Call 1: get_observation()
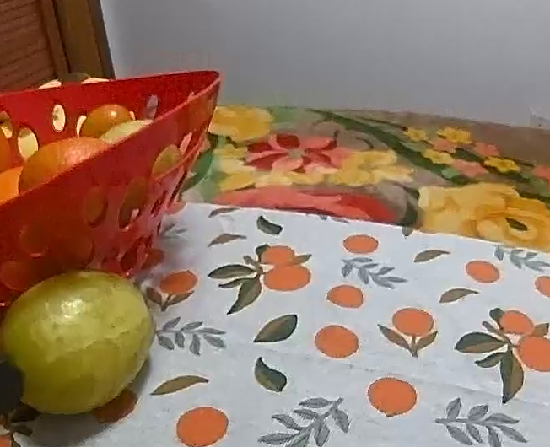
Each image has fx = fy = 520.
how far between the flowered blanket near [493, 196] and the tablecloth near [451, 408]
861mm

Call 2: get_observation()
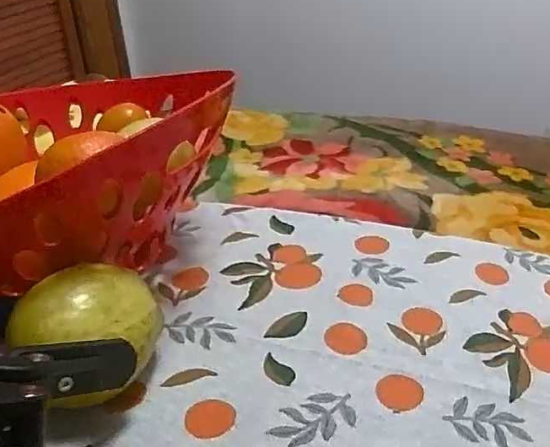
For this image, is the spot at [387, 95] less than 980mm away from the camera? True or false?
false

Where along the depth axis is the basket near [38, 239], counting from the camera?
194mm

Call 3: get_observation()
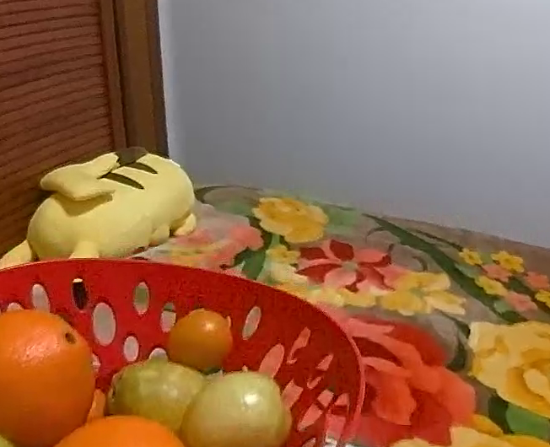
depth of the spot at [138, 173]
1123mm

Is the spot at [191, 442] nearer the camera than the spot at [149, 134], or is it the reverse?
the spot at [191, 442]

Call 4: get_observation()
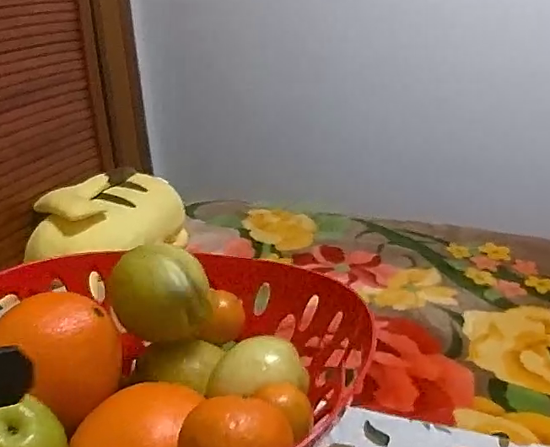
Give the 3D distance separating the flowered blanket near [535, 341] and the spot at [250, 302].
750mm

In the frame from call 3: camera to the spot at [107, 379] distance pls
320mm

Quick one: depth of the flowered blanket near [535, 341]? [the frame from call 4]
872mm

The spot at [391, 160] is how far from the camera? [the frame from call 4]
2057mm

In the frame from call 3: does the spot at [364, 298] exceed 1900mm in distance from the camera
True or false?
false

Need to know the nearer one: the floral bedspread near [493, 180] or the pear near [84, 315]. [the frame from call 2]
the pear

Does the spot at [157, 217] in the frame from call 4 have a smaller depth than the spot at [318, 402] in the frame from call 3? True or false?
false

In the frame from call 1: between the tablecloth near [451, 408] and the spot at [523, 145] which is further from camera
the spot at [523, 145]

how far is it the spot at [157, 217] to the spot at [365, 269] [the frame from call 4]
474mm

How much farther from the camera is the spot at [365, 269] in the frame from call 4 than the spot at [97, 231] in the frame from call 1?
939mm

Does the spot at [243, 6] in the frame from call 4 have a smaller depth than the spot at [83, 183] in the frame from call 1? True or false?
false

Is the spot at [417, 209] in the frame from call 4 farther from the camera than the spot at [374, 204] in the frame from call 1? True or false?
true

